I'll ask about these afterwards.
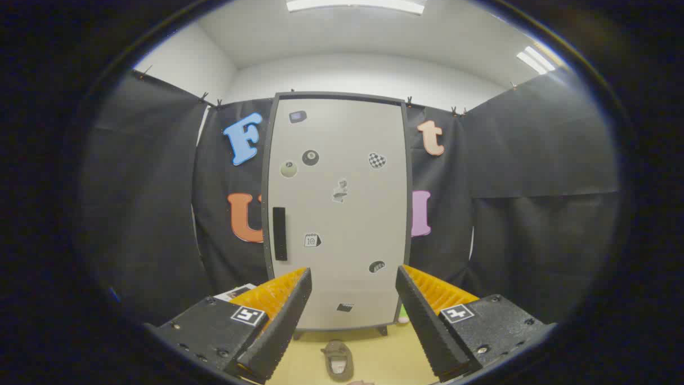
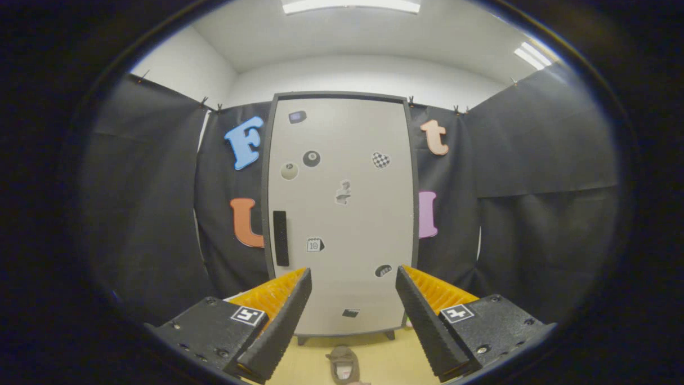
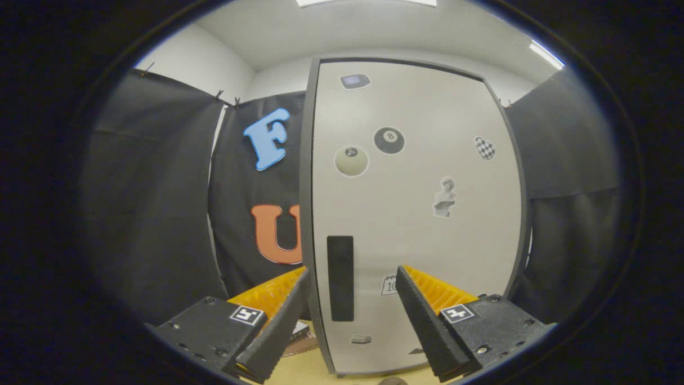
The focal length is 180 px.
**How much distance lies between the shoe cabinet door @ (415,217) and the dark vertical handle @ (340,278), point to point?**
Around 13.8 centimeters.

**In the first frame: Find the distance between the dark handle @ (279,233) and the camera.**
Around 41.5 centimeters.

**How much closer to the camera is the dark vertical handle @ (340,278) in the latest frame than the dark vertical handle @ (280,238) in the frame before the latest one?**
16.8 centimeters.

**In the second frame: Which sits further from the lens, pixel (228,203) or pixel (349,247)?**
Pixel (228,203).

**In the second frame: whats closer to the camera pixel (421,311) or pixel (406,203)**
Pixel (421,311).

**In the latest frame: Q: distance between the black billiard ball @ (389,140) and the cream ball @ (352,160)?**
Around 6.2 centimeters.

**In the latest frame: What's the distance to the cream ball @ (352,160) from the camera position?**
Around 24.3 centimeters.

